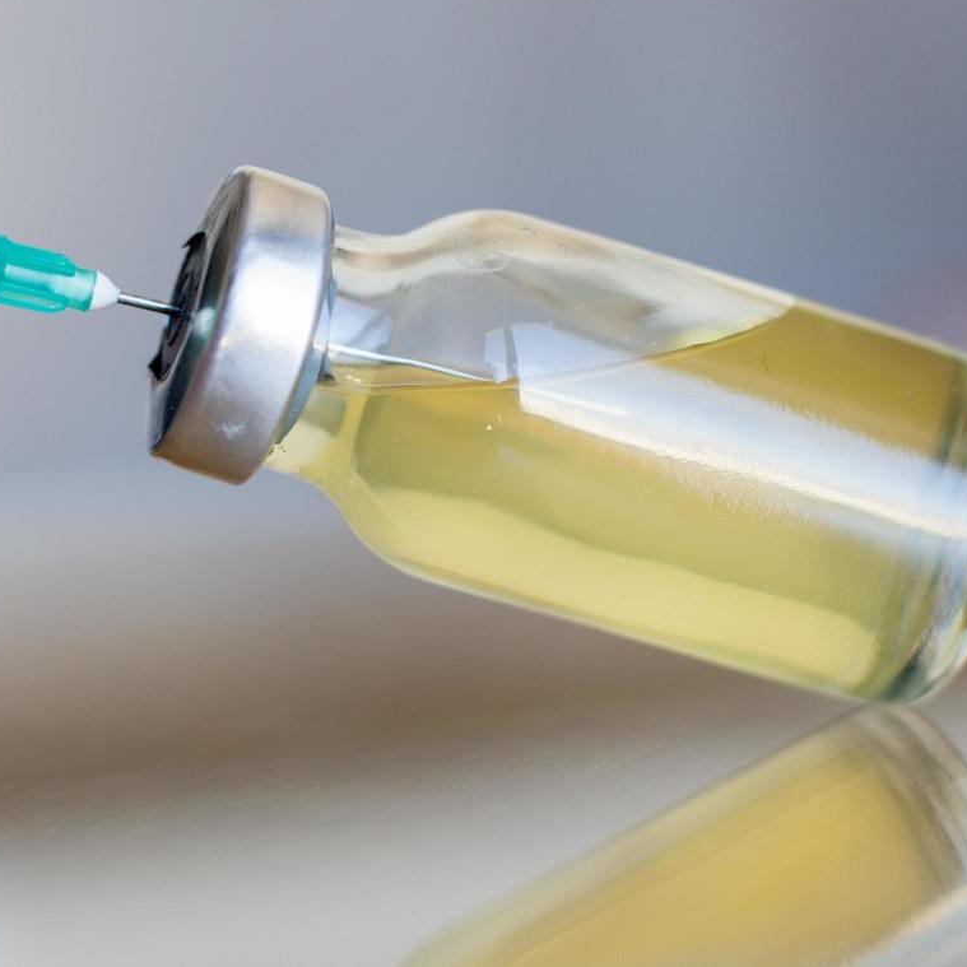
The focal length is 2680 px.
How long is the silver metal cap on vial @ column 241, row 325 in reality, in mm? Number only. 20
